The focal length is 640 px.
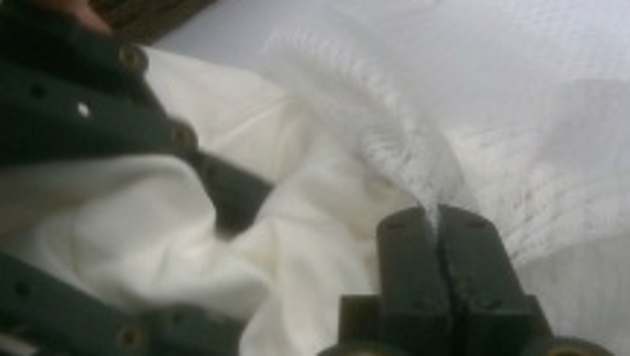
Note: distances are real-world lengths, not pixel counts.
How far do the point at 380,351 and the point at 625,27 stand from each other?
27.5 cm

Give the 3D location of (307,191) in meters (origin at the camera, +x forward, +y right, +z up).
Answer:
(0.180, -0.002, -0.004)

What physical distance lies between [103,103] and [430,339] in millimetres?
119

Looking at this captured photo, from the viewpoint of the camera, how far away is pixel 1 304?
13.1cm

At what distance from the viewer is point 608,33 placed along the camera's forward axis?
29.1 centimetres

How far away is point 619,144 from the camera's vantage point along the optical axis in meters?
0.244

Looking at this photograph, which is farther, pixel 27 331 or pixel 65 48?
pixel 65 48

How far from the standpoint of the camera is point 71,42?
169 millimetres

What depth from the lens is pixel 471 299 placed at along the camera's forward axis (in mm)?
79

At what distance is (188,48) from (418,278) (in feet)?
0.871

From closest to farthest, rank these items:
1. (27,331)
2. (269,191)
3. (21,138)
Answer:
1. (27,331)
2. (21,138)
3. (269,191)

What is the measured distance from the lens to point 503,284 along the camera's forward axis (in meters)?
0.082

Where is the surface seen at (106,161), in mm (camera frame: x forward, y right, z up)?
(170, -53, 4)

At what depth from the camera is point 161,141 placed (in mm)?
175

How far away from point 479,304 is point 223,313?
10.1cm

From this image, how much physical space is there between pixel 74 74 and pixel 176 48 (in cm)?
16.1

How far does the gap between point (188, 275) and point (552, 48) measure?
0.210m

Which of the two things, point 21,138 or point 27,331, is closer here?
point 27,331

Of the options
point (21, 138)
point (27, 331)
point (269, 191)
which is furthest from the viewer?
point (269, 191)

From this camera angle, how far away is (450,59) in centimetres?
29.6

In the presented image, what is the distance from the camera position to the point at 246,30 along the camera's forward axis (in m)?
0.330

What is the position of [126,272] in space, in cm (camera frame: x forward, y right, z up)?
(16.3, -4.7, -2.4)
